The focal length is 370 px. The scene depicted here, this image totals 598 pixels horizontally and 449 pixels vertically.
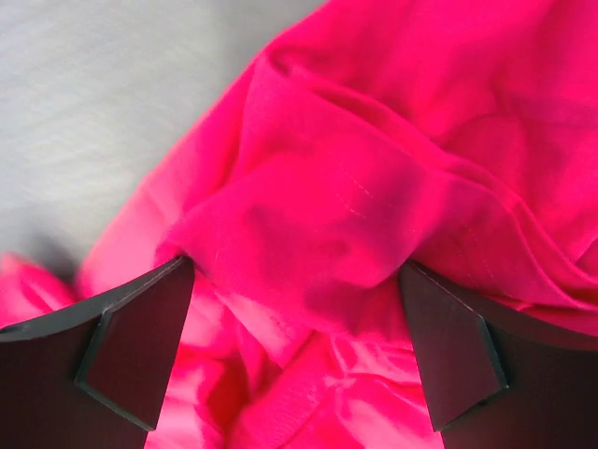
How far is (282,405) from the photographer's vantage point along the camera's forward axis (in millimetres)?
176

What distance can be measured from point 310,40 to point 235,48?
3.1 centimetres

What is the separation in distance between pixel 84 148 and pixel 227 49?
10.1 centimetres

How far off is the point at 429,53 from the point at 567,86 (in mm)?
44

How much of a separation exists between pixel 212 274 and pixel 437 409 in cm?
9.3

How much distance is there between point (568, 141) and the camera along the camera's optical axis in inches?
4.69

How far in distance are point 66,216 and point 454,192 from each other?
0.21 metres

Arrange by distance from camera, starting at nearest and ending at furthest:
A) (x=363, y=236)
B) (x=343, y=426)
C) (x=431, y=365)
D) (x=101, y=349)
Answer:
(x=101, y=349) → (x=431, y=365) → (x=363, y=236) → (x=343, y=426)

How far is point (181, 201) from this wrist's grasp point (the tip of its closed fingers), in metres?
0.06

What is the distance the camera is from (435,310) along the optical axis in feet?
0.36

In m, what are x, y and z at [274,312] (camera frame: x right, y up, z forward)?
(-0.012, -0.040, 0.163)

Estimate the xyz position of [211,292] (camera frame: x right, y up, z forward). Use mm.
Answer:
(-42, -32, 172)

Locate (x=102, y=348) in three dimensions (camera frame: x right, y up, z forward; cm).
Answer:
(-4.5, -2.8, 8.3)

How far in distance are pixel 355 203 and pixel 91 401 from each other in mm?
100

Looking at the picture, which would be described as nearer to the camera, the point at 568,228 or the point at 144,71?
the point at 568,228

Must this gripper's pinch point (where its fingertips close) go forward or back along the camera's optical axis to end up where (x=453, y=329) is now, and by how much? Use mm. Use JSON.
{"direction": "back", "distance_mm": 52}

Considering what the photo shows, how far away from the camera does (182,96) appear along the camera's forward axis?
0.512 feet

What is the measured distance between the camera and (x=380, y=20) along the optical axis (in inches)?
4.79

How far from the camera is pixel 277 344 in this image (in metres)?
0.17

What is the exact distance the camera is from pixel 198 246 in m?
0.14

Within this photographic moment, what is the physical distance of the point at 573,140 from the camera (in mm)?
118

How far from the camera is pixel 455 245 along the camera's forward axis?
0.441ft

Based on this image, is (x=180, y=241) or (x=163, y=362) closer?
(x=163, y=362)

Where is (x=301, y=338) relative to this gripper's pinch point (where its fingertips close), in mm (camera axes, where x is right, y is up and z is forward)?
(3, -35, 19)

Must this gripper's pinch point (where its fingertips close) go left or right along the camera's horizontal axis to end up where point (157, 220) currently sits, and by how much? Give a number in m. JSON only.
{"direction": "left", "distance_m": 0.065}

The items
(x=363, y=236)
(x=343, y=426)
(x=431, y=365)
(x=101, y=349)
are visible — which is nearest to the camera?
(x=101, y=349)

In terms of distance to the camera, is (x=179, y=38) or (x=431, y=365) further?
(x=179, y=38)
